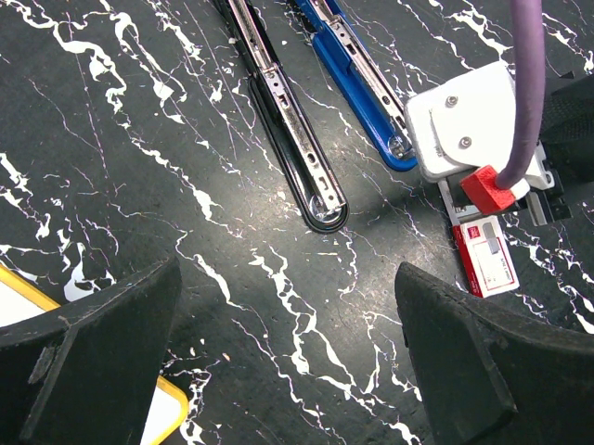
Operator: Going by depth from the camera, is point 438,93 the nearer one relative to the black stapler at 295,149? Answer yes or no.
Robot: yes
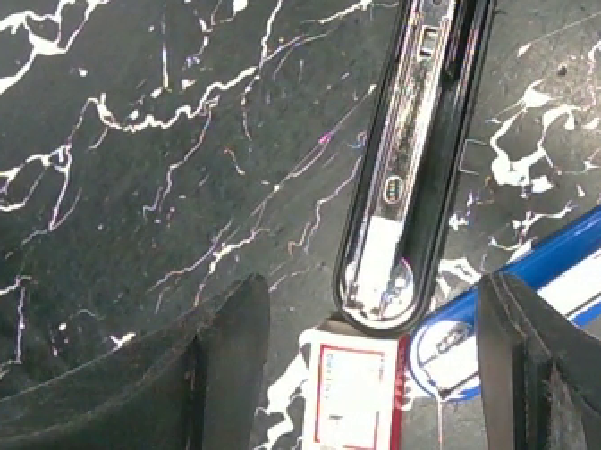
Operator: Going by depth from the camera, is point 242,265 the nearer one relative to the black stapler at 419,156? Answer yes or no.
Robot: no
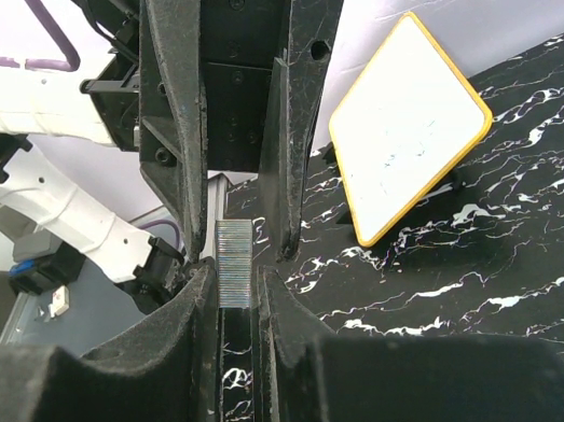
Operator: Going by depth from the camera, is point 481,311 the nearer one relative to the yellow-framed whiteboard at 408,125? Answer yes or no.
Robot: yes
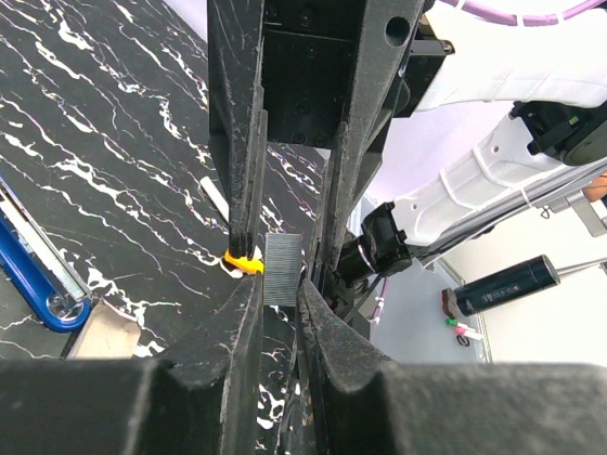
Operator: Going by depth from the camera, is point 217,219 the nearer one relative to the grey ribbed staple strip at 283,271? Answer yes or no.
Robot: no
